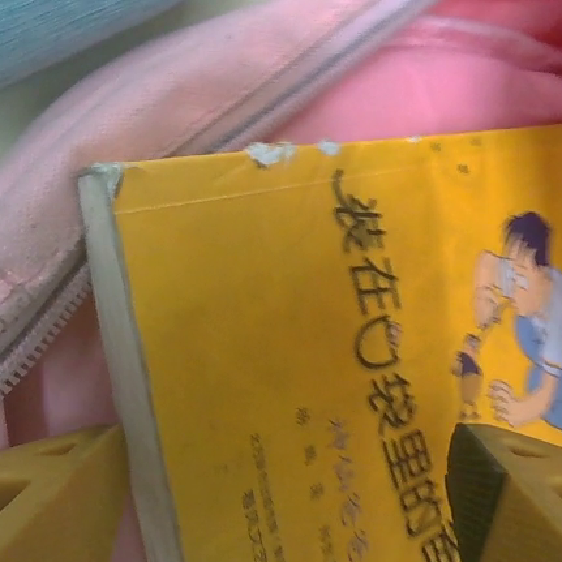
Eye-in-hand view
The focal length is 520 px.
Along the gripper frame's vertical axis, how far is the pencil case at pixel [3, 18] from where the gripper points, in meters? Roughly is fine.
up 0.07
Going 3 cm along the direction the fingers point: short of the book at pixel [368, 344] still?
no
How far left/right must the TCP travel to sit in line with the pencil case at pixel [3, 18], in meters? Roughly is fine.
left 0.05
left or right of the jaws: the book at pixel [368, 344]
right
